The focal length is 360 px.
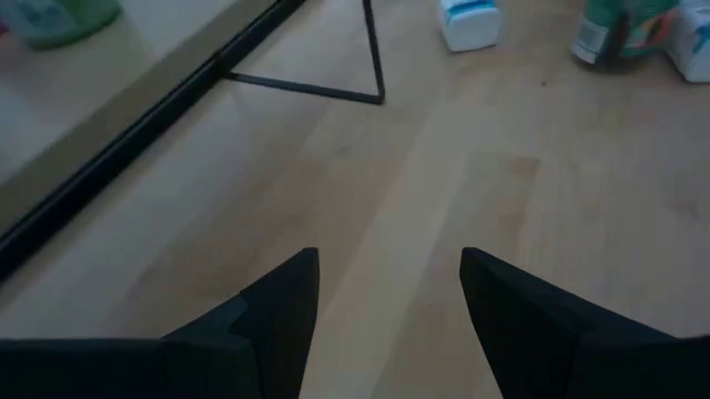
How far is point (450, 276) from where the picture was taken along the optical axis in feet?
0.73

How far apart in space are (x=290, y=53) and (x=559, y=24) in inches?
11.69

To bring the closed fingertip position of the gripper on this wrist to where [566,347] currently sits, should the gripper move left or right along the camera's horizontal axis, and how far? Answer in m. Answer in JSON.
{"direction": "right", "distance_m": 0.025}

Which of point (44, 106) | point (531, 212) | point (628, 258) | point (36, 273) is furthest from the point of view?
point (36, 273)

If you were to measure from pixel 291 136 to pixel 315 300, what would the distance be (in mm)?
253

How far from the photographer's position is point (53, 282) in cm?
27.4

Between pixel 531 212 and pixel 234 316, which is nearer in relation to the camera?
pixel 234 316

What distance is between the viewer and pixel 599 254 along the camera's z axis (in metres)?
0.21

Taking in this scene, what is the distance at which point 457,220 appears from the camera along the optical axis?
0.24m

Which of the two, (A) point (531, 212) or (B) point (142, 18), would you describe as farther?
(A) point (531, 212)

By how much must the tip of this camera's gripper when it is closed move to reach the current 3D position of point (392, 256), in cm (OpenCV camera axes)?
(1.2, 1.6, 12.8)

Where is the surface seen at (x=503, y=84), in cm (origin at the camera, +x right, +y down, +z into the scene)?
(13.2, -10.8, 32.6)

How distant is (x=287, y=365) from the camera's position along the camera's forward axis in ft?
0.25

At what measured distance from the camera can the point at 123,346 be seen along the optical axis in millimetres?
35

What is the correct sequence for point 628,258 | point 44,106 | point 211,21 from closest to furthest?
point 44,106 < point 211,21 < point 628,258

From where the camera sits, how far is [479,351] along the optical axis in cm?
19.2

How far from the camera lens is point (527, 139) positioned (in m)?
0.28

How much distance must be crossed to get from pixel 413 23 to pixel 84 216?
39.4 centimetres

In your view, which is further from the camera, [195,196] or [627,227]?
[195,196]

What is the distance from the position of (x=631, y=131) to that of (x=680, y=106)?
47 mm

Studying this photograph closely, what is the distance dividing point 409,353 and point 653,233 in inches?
6.49

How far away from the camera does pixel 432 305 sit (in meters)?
0.21

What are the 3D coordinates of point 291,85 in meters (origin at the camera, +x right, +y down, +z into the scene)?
(-0.071, -0.125, 0.383)

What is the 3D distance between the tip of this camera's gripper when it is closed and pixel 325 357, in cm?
12.1

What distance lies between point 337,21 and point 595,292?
1.364ft

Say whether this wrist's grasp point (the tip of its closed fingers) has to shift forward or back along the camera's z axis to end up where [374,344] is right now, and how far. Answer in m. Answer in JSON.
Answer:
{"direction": "forward", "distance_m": 0.095}

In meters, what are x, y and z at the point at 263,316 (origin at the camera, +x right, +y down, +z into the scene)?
(-0.017, 0.021, 0.065)
